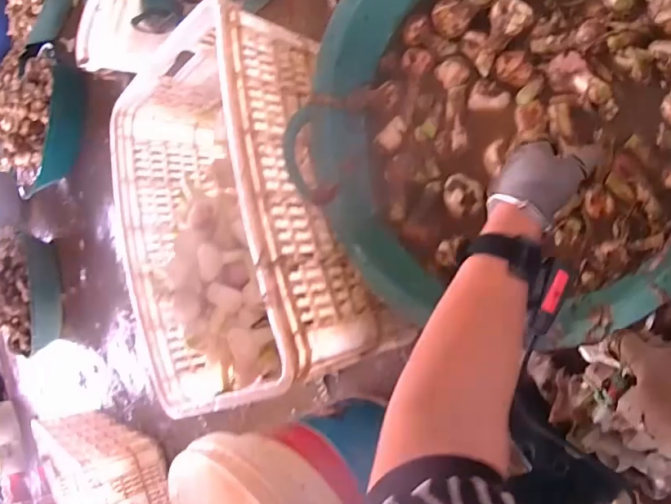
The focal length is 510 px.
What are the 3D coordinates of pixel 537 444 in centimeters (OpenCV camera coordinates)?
(24.3, 25.5, 58.5)

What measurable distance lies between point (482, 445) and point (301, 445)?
39.6 centimetres

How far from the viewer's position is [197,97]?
919mm

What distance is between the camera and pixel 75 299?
165.6 centimetres

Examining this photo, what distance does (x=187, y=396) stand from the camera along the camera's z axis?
77.1 centimetres

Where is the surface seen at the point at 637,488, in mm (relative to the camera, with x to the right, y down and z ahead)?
(367, 331, 532)

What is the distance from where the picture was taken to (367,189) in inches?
25.98

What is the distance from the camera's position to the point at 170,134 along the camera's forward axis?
919mm

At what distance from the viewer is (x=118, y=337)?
1.42m

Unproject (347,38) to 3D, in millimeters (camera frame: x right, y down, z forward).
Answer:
(1, -274, 624)

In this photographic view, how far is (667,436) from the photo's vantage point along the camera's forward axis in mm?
301

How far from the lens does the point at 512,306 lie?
0.36 metres

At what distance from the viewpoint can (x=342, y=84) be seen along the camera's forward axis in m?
0.64
